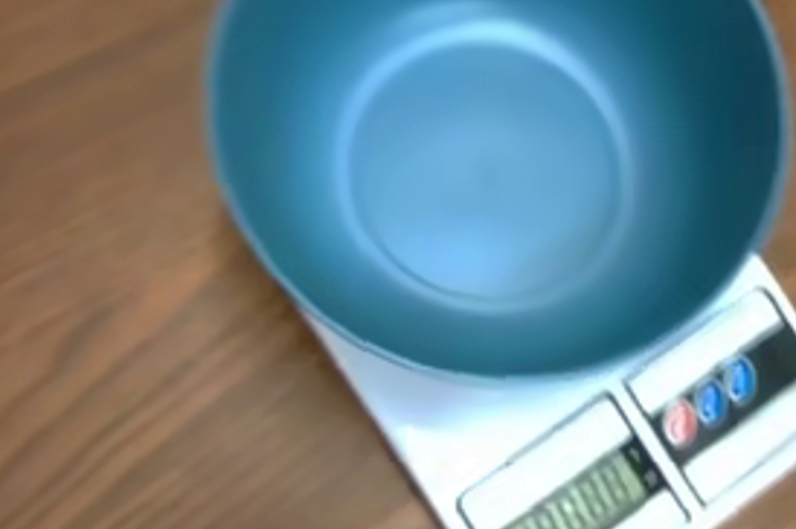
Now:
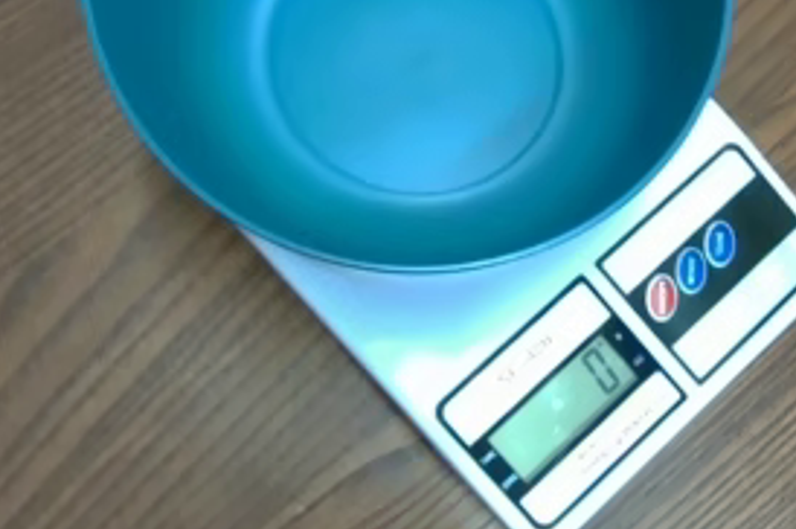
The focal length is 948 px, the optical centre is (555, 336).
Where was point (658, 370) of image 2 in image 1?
[666, 490]
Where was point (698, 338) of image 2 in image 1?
[708, 465]
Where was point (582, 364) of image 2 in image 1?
[597, 475]
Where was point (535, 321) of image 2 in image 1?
[559, 428]
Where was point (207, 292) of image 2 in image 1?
[257, 358]
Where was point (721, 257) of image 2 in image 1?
[740, 391]
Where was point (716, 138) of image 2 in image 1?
[749, 282]
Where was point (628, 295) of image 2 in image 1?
[649, 415]
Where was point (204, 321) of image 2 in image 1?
[250, 385]
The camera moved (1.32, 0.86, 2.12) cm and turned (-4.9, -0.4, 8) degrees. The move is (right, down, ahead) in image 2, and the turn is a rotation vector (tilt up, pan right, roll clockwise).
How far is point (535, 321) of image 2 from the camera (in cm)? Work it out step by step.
In image 1: (559, 428)
Lens distortion: small
Corrected for the turn = (559, 428) rotated by (4.9, 0.4, -8) degrees = (573, 345)
Parallax in x = 573 - 535 = 38 px
Pixels from centre = 573 - 555 = 18 px
Depth = (focal length * move right - pixels from centre * move ahead) / parallax = (948 * 1.32 - 18 * 2.12) / 38 = (1251.36 - 38.16) / 38 = 1213.2 / 38 = 31.9 cm
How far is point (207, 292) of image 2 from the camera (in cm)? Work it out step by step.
In image 1: (257, 358)
Lens distortion: small
Corrected for the turn = (257, 358) rotated by (4.9, 0.4, -8) degrees = (265, 318)
Parallax in x = 265 - 207 = 58 px
Pixels from centre = 265 - 555 = -290 px
Depth = (focal length * move right - pixels from centre * move ahead) / parallax = (948 * 1.32 - (-290) * 2.12) / 58 = (1251.36 - (-614.8)) / 58 = 1866.16 / 58 = 32.2 cm
